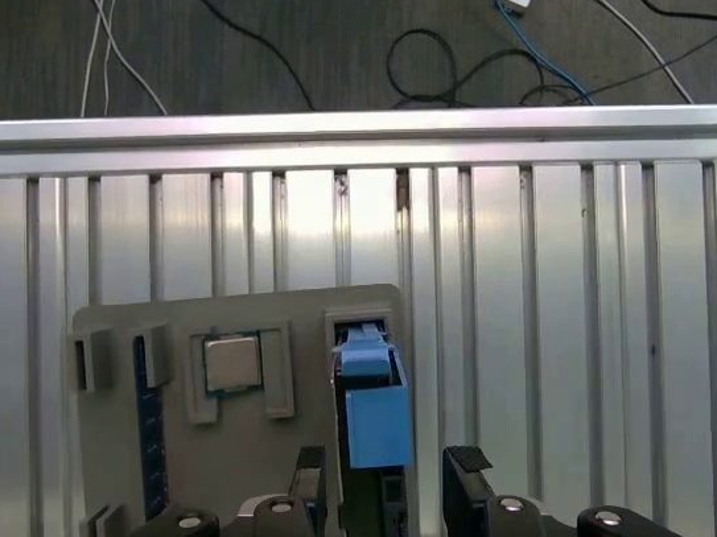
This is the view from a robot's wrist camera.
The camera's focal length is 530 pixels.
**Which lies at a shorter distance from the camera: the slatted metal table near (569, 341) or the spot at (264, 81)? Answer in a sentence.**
Looking at the slatted metal table near (569, 341) and the spot at (264, 81), what sits nearer the lens is the slatted metal table near (569, 341).

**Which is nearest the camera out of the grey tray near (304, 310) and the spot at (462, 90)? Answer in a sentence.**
In the depth comparison of the grey tray near (304, 310) and the spot at (462, 90), the closer one is the grey tray near (304, 310).

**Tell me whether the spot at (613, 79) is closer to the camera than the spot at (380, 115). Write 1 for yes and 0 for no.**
0

